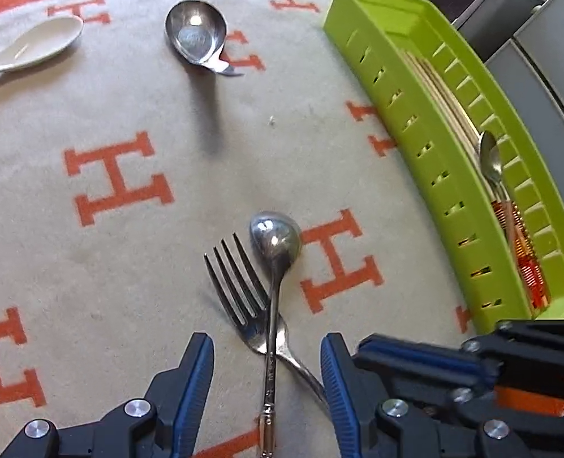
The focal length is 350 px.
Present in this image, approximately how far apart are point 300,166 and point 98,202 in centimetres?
10.7

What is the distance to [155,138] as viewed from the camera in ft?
0.55

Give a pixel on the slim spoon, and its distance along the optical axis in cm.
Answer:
[275, 288], 15.5 cm

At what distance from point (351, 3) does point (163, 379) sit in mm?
251

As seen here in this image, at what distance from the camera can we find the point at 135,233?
147mm

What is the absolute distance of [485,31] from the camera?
568mm

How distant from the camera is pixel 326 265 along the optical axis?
0.17 metres

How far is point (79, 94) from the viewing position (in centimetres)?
16.3

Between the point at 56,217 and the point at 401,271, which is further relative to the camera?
the point at 401,271

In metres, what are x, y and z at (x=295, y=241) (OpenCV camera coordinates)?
(0.006, 0.006, 0.166)

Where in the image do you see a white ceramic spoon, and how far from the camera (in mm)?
(0, 56), 145 mm

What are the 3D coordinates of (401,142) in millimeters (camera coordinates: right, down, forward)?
(79, -58, 217)

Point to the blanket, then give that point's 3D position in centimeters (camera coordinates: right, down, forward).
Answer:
(23, 209), at (-12.2, -1.1, 13.2)

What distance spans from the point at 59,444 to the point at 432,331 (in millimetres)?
184

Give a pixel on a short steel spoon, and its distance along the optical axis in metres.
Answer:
[196, 34], 0.203 metres

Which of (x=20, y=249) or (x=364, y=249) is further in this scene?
(x=364, y=249)

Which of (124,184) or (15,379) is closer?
(15,379)

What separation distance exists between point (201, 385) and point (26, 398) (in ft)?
0.29

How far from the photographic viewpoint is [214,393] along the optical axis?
13.4cm

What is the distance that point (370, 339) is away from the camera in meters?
0.14

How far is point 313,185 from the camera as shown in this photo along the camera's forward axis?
0.614ft
